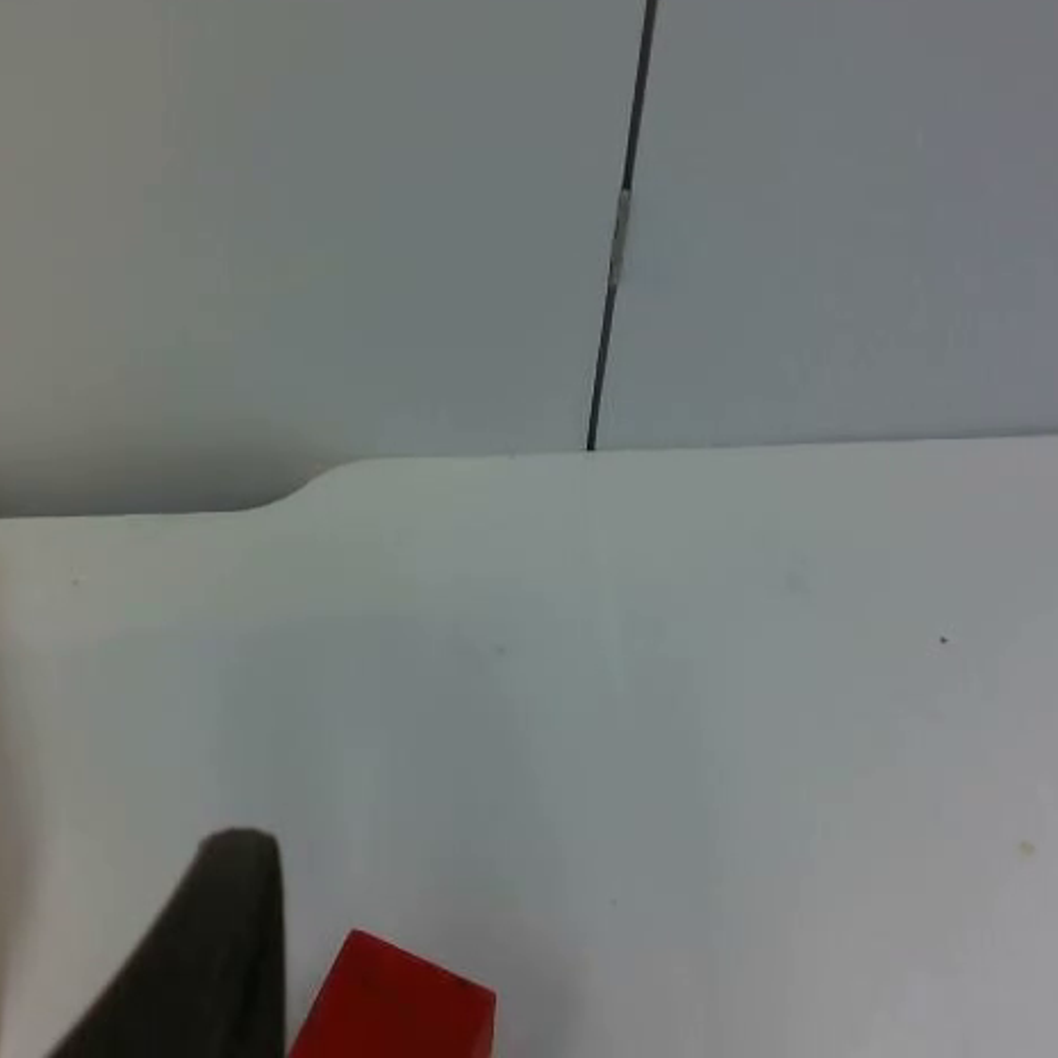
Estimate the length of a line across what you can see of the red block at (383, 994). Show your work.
True size ~ 5.4 cm
Edge pixels: (317, 994), (494, 994)
Apparent size = 494 - 317 = 177 px
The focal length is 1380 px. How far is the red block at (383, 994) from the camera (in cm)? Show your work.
Depth = focal length * true size / apparent size = 1380 * 5.4 / 177 = 42.1 cm
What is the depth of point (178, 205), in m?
0.528
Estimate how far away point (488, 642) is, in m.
0.569
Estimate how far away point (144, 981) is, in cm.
9.0
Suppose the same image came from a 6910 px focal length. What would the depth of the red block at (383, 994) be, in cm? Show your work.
Depth = focal length * true size / apparent size = 6910 * 5.4 / 177 = 210.8 cm
